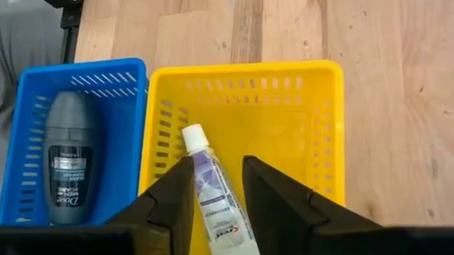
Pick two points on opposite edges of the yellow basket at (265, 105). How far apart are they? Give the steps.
Physical size ≈ 11.0 cm
Edge pixels: (145, 128), (343, 133)
Apparent size = √((343 - 145)² + (133 - 128)²) = 198 px
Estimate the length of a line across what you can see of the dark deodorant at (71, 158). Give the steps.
Physical size ≈ 4.2 cm
Edge pixels: (43, 158), (100, 158)
Apparent size = 100 - 43 = 57 px
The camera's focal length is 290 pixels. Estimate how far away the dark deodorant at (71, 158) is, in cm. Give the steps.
Distance = focal length · physical size / apparent size = 290 · 4.2 / 57 = 21.4 cm
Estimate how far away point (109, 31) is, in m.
0.275
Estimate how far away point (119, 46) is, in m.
0.268
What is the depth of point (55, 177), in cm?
22.0
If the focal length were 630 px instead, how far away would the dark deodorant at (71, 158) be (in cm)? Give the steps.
Distance = focal length · physical size / apparent size = 630 · 4.2 / 57 = 46.4 cm
